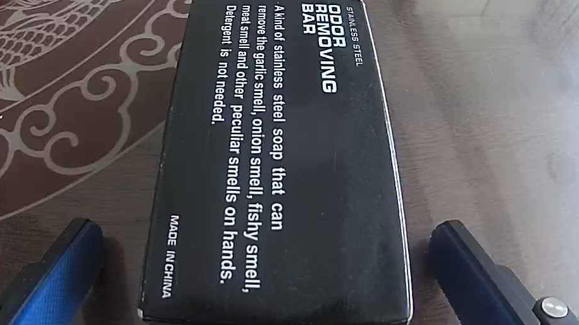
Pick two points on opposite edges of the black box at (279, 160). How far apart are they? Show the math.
True size ≈ 5.6 cm
Opposite edges: (160, 158), (395, 162)
Size in the image = √((395 - 160)² + (162 - 158)²) = 235 px
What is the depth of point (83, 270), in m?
0.095
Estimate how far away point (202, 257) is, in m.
0.076
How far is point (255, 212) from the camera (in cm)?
8.2
